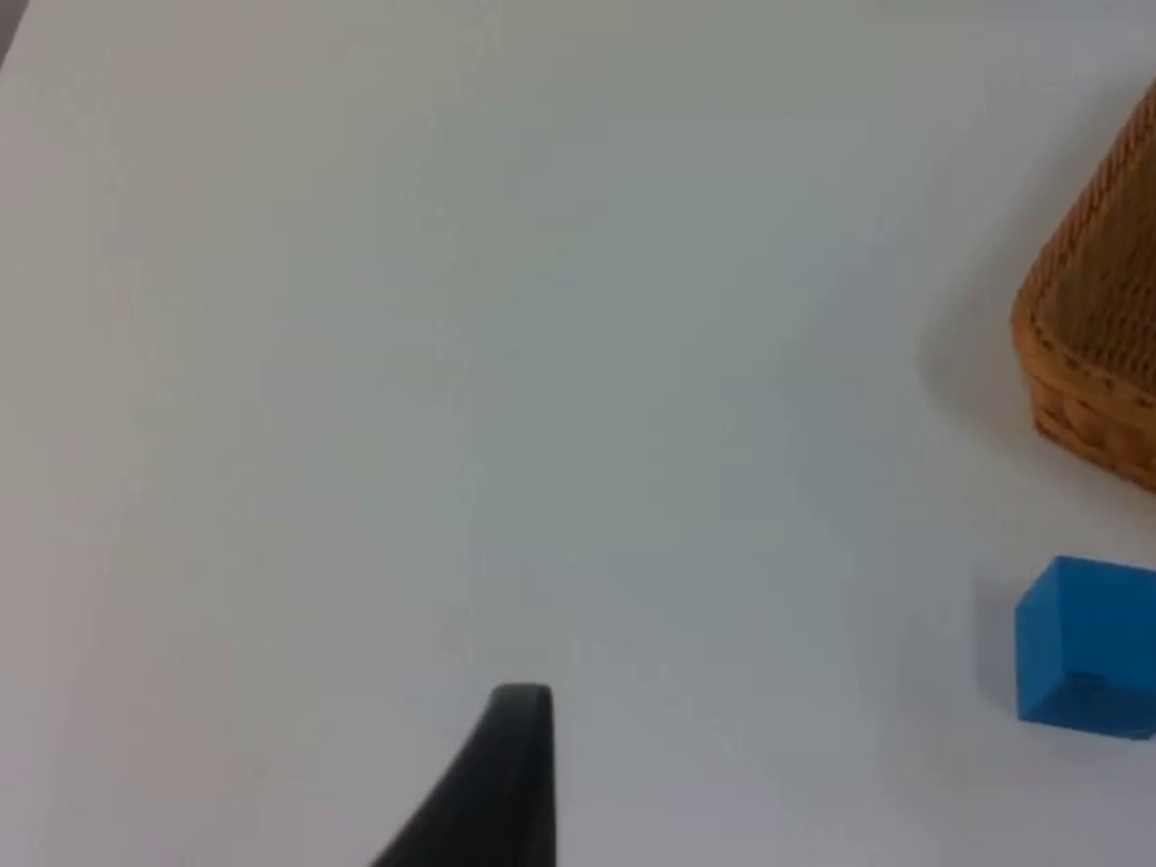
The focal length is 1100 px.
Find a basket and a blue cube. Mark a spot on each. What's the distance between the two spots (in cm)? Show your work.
Basket: at (1100, 336), depth ≈ 51.9 cm
Blue cube: at (1084, 643), depth ≈ 39.6 cm
Difference across the image ≈ 13.7 cm
Depth difference = 51.9 - 39.6 = 12.3 cm
Straight-line distance = √(difference across the image² + depth difference²) = √(13.7² + 12.3²) = 18.4 cm
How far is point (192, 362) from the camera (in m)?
0.514
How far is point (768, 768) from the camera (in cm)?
41.8
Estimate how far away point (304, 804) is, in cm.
40.7
